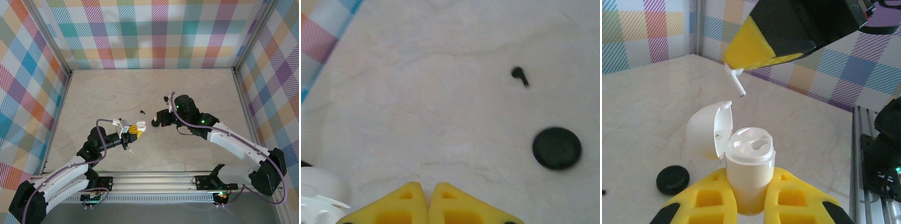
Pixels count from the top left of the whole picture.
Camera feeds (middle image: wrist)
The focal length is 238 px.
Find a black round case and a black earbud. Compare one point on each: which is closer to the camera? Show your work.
Black round case: at (558, 148), depth ≈ 25.5 cm
Black earbud: at (519, 75), depth ≈ 32.1 cm
Depths: 25.5 < 32.1
Closer: black round case
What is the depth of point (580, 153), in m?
0.246
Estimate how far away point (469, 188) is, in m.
0.310
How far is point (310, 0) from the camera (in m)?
0.607
